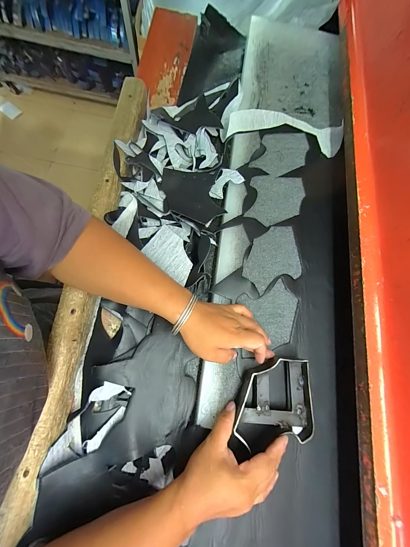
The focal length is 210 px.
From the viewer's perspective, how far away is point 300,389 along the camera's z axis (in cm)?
31.1

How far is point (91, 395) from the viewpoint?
0.981 feet

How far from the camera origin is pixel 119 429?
29.9 centimetres

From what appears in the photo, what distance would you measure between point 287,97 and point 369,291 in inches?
18.13

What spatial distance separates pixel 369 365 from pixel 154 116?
55.6 centimetres

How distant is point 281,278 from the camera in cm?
37.5

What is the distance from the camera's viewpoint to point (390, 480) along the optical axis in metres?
0.25

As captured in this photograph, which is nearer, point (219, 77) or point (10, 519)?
point (10, 519)

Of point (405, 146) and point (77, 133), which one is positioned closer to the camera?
point (405, 146)

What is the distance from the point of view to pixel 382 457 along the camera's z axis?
0.26m

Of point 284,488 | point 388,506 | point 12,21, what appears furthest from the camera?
point 12,21

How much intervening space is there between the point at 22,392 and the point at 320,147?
619mm

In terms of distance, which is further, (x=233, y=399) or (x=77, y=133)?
(x=77, y=133)

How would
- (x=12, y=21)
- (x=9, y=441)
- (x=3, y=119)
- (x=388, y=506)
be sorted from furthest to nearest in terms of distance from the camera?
1. (x=3, y=119)
2. (x=12, y=21)
3. (x=388, y=506)
4. (x=9, y=441)

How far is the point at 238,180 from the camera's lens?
0.41m

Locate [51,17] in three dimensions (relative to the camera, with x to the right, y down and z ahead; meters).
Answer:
(-0.765, -1.276, 1.038)

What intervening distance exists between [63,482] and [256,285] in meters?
0.39

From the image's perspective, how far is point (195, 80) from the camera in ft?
1.58

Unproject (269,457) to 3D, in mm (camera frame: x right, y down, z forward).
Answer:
(80, 228, 258)

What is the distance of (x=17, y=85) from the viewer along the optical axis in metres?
1.29

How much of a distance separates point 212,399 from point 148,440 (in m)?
0.11

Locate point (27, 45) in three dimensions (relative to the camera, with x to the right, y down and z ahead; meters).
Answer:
(-0.940, -1.204, 1.100)

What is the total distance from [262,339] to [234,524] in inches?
10.03
